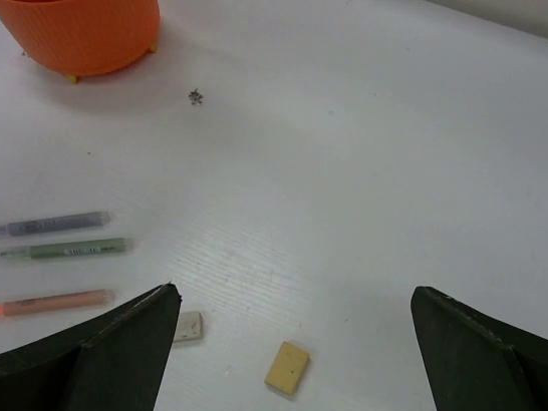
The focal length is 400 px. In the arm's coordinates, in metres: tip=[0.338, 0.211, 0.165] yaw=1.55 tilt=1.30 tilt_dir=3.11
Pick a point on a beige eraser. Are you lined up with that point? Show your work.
Beige eraser: pixel (283, 376)
Spot straight below the gripper: (290, 358)
Error right in the image ≈ -0.005 m
Error up in the image ≈ -0.012 m
Image right, in the arm's axes = (cos(yaw), sin(yaw)) = (cos(1.55), sin(1.55)) = (0.021, 1.000)
Image up, in the arm's axes = (-sin(yaw), cos(yaw)) = (-1.000, 0.021)
Move = error right · image right + error up · image up = -0.005 · (0.021, 1.000) + (-0.012) · (-1.000, 0.021) = (0.012, -0.005) m
New position = tip + move = (0.338, 0.211) + (0.012, -0.005) = (0.350, 0.206) m
Length of the move = √(0.012² + (-0.005)²) = 0.013 m
Lined up (within 0.02 m)? 0.013 < 0.02, so yes
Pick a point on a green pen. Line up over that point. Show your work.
Green pen: pixel (120, 245)
Spot straight below the gripper: (290, 358)
Error right in the image ≈ -0.141 m
Error up in the image ≈ 0.091 m
Image right, in the arm's axes = (cos(yaw), sin(yaw)) = (cos(1.55), sin(1.55)) = (0.021, 1.000)
Image up, in the arm's axes = (-sin(yaw), cos(yaw)) = (-1.000, 0.021)
Move = error right · image right + error up · image up = -0.141 · (0.021, 1.000) + 0.091 · (-1.000, 0.021) = (-0.094, -0.139) m
New position = tip + move = (0.338, 0.211) + (-0.094, -0.139) = (0.244, 0.072) m
Length of the move = √((-0.094)² + (-0.139)²) = 0.168 m
Already lined up (within 0.02 m)? 0.168 ≥ 0.02, so no
